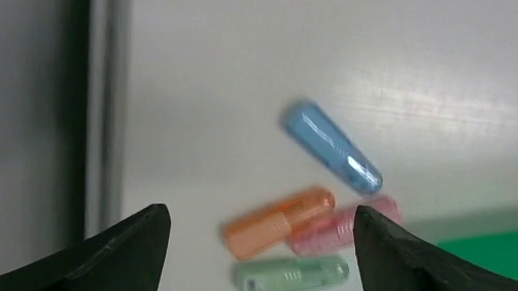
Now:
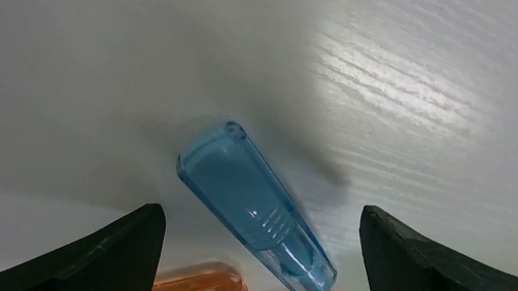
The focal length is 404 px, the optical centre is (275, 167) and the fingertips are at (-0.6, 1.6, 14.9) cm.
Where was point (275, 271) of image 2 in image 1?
[346, 181]
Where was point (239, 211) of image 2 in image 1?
[323, 142]
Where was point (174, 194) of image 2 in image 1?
[282, 145]
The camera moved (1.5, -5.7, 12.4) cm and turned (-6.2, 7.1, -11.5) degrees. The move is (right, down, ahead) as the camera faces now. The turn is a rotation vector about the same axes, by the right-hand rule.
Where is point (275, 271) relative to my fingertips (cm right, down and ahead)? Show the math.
In image 1: (346, 181)
Lens distortion: small
With the camera's turn undone = (346, 181) rotated by (6.2, -7.1, 11.5) degrees = (296, 146)
Shift in y = 146 - 271 = -125 px
Pixels from centre = 146 - 167 = -21 px
Depth = (focal length × move down - pixels from centre × move ahead) / shift = (404 × (-5.7) - (-21) × 12.4) / (-125) = (-2302.8 - (-260.4)) / (-125) = -2042.4 / (-125) = 16.3 cm
Right of the camera = (x - centre x) × depth / focal length = (275 - 275) × 16.3 / 404 = 0.0 cm
Down from the camera = (y - centre y) × depth / focal length = (271 - 167) × 16.3 / 404 = 4.2 cm
Offset = (right, down, depth) - fingertips = (0.0, 4.2, 16.3) - (-0.6, 1.6, 14.9) = (0.6, 2.6, 1.4) cm
Between the fingers? no
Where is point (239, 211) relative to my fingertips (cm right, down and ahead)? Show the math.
In image 1: (323, 142)
Lens distortion: small
With the camera's turn undone = (323, 142) rotated by (6.2, -7.1, 11.5) degrees = (282, 103)
Shift in y = 103 - 211 = -108 px
Pixels from centre = 103 - 167 = -64 px
Depth = (focal length × move down - pixels from centre × move ahead) / shift = (404 × (-5.7) - (-64) × 12.4) / (-108) = (-2302.8 - (-793.6)) / (-108) = -1509.2 / (-108) = 14.0 cm
Right of the camera = (x - centre x) × depth / focal length = (239 - 275) × 14.0 / 404 = -1.2 cm
Down from the camera = (y - centre y) × depth / focal length = (211 - 167) × 14.0 / 404 = 1.5 cm
Offset = (right, down, depth) - fingertips = (-1.2, 1.5, 14.0) - (-0.6, 1.6, 14.9) = (-0.6, -0.1, -0.9) cm
Between the fingers? yes
